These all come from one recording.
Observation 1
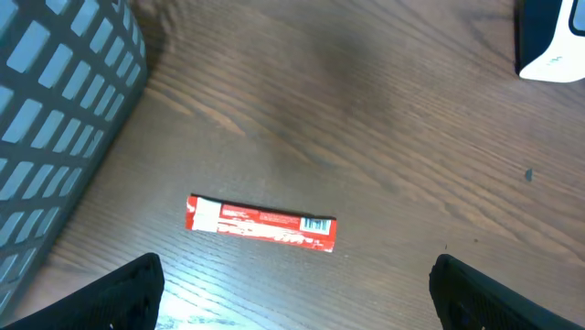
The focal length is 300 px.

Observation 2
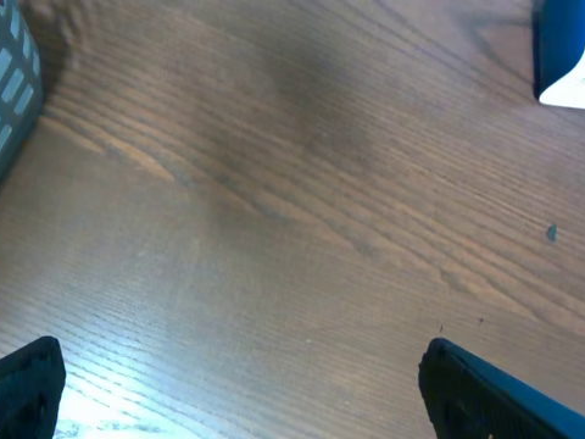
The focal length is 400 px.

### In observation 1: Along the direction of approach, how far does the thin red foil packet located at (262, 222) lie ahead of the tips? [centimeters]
18.6

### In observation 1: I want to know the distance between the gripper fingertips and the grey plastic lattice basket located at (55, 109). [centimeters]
20.4

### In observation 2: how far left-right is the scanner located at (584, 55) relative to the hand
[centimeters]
right: 28.3

